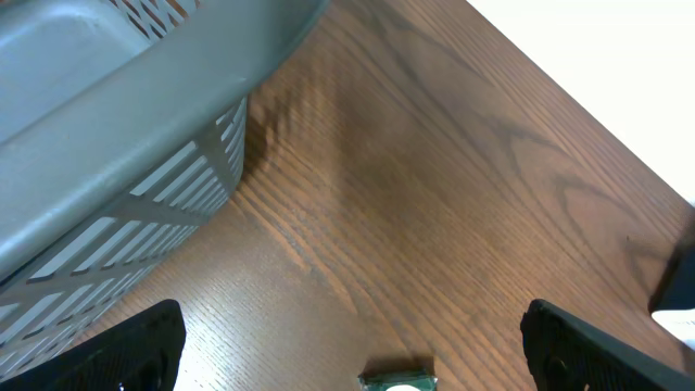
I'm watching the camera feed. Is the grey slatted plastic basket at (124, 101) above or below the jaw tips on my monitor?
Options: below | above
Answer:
above
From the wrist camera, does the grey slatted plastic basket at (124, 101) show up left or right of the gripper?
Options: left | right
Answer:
left
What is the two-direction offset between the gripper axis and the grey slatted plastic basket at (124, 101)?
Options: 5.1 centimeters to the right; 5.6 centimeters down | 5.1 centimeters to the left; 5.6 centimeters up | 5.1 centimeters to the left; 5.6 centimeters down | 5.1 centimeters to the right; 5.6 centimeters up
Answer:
5.1 centimeters to the left; 5.6 centimeters up
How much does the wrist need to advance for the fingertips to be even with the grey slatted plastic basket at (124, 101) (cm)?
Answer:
1.1 centimeters
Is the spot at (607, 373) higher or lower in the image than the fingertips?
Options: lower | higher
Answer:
lower
